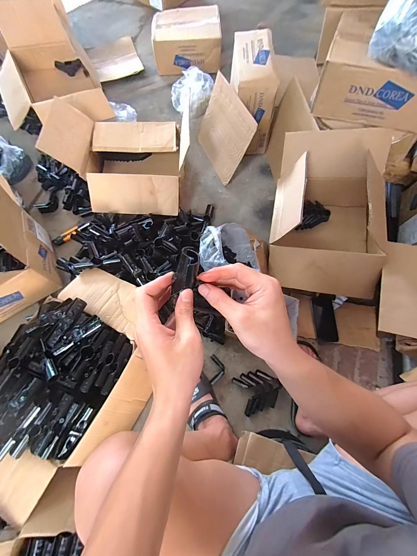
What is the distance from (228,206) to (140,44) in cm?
118.0

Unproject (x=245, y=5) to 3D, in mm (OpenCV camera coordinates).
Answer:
(246, -1810, 1573)

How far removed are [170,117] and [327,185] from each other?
80.8cm

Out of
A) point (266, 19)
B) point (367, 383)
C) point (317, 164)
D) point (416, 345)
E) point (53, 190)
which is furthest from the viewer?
point (266, 19)

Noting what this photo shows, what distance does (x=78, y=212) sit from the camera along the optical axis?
91.8 cm

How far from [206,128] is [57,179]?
654mm

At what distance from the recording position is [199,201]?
96.2 centimetres

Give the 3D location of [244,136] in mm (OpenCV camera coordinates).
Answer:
(129, -501, 841)

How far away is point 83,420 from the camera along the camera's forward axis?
0.570 metres

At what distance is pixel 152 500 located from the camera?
0.235 meters

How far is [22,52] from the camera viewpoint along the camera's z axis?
101.5 centimetres

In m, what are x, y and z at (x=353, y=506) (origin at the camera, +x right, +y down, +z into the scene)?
(0.218, 0.341, 0.355)

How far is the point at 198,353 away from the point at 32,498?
611 millimetres

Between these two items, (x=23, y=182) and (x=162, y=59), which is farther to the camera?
(x=162, y=59)

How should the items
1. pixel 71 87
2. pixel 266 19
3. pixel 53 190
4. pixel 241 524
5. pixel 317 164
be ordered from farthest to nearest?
pixel 266 19, pixel 71 87, pixel 53 190, pixel 317 164, pixel 241 524

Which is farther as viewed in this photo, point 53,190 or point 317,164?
point 53,190

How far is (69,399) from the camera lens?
0.568 m

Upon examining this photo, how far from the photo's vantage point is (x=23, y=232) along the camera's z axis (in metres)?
0.733

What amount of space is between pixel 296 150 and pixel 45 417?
1.020 m

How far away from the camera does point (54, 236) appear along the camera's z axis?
907 millimetres

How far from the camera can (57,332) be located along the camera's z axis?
0.609 meters

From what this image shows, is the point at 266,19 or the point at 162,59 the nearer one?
the point at 162,59

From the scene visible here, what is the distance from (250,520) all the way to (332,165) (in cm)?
93.6
